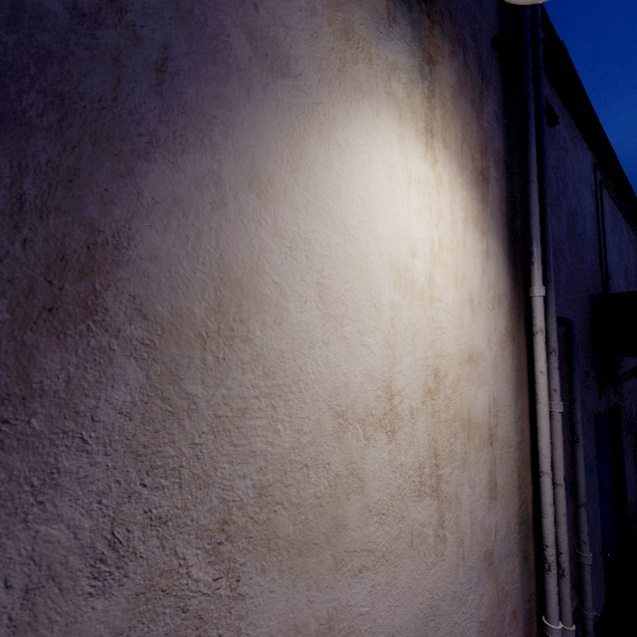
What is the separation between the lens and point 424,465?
1.12m

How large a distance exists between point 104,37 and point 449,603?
1.87 metres

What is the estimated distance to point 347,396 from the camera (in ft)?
2.99

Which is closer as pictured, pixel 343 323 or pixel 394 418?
pixel 343 323

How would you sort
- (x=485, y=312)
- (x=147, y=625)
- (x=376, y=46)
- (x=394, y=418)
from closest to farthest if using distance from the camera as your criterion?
1. (x=147, y=625)
2. (x=394, y=418)
3. (x=376, y=46)
4. (x=485, y=312)

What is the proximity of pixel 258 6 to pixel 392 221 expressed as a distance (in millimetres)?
677

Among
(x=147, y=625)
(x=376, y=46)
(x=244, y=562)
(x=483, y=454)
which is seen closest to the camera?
(x=147, y=625)

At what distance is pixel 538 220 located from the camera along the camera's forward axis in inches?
66.4

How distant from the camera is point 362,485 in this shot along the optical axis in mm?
925

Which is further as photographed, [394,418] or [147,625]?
[394,418]

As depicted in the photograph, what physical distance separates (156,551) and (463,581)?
4.00 ft

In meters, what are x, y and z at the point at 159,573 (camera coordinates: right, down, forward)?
(-0.29, 0.47, 0.59)

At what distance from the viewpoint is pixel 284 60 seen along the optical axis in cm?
85

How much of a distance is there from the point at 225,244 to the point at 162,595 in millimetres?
691

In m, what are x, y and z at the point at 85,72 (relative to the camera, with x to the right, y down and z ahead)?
(-0.41, -0.44, 0.56)

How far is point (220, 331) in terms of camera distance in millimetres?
688

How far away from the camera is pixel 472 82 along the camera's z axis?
5.17 feet

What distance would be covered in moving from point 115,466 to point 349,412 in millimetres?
569

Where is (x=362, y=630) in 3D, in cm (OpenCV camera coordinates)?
(12, 87, 89)

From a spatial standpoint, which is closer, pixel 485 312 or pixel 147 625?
pixel 147 625

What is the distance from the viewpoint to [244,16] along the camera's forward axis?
778 mm

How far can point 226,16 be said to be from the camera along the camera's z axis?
748 mm

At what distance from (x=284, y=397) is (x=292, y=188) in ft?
1.76
